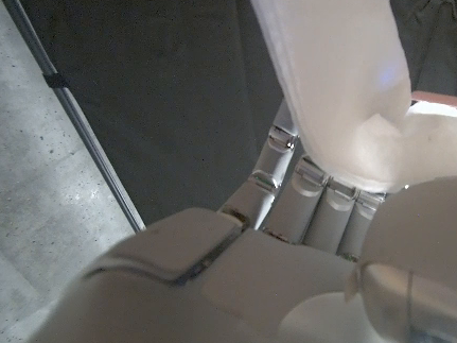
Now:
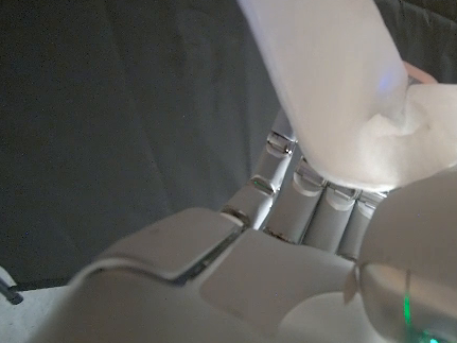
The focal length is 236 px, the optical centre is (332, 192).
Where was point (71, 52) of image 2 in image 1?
[215, 78]
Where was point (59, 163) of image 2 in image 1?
[197, 163]
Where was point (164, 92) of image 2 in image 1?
[273, 107]
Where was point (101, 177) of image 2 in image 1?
[221, 176]
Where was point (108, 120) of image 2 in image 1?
[231, 130]
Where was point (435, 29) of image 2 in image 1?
out of view
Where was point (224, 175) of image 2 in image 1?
hidden
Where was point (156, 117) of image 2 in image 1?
[264, 127]
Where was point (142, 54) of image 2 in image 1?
[261, 76]
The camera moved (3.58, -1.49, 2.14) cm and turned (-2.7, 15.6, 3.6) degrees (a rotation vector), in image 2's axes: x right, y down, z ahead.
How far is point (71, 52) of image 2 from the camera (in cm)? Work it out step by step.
Match in image 1: (215, 78)
Lens distortion: small, but non-square pixels can throw off triangulation
Depth ≈ 38.4 cm
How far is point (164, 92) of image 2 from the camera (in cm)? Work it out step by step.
Match in image 1: (273, 107)
Lens distortion: small, but non-square pixels can throw off triangulation
Depth ≈ 45.6 cm
